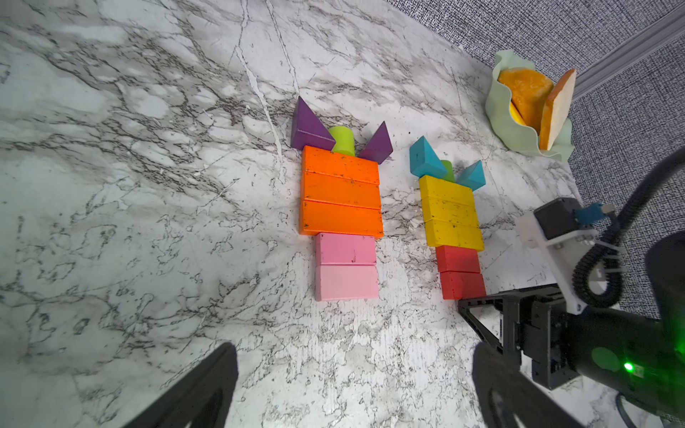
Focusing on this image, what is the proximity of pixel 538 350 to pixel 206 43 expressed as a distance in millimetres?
405

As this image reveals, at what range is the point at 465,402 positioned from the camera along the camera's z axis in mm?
83

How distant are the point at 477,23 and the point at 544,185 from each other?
34.6 centimetres

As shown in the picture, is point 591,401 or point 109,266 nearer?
point 109,266

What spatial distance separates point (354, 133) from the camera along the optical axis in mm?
300

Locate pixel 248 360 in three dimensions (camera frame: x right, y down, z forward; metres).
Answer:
(-0.077, 0.101, 0.183)

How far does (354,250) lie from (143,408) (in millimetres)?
179

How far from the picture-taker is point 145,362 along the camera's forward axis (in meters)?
0.158

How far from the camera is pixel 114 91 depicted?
0.644ft

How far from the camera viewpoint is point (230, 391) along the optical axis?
89 mm

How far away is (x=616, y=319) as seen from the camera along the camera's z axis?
171 mm

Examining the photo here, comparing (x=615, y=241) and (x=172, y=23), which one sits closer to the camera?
(x=615, y=241)

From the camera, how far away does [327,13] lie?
0.345 metres

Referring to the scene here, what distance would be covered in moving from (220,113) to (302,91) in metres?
0.098

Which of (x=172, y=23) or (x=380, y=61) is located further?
(x=380, y=61)

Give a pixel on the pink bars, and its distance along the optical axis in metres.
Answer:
(346, 270), 0.225 metres

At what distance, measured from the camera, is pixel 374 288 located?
23.2 centimetres

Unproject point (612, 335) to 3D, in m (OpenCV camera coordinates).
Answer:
(0.185, 0.077, 0.168)
